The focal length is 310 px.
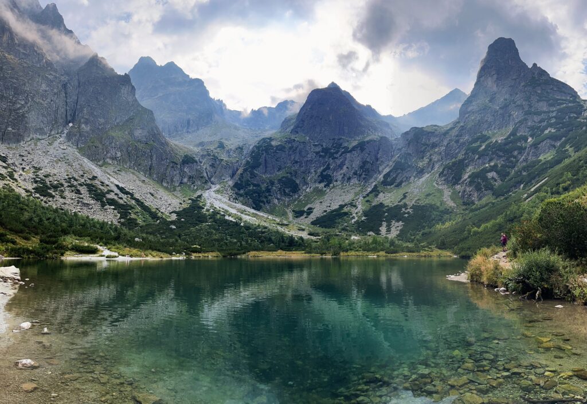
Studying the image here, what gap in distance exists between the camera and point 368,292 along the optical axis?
5084 centimetres

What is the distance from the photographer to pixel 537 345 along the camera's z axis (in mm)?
20891

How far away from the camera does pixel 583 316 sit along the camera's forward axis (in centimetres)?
2747

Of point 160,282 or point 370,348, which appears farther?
point 160,282

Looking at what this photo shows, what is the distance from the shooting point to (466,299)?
40625 mm

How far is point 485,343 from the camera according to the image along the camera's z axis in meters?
22.3

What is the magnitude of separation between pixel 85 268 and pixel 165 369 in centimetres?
6582

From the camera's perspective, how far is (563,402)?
13109mm

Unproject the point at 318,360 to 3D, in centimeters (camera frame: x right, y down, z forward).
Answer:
(164, 1039, 2033)

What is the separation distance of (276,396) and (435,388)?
8041 mm

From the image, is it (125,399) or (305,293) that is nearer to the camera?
(125,399)

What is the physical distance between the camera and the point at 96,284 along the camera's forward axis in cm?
4822

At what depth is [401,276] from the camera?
2876 inches

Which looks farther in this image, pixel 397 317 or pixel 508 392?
pixel 397 317

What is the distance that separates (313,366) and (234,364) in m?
4.96

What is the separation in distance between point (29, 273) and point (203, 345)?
166 feet

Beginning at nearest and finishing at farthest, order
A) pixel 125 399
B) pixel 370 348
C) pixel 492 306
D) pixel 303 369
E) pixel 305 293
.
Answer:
pixel 125 399 → pixel 303 369 → pixel 370 348 → pixel 492 306 → pixel 305 293

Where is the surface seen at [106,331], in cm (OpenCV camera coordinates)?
(-1518, 1049, 2506)

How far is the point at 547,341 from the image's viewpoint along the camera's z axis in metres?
21.5

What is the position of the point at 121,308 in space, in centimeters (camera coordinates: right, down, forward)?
(-1882, 1162, 3375)

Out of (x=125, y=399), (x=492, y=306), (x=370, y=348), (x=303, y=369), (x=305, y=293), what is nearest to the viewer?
(x=125, y=399)

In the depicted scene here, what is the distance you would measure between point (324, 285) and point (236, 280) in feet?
61.0

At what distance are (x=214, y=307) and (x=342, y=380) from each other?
76.9 feet
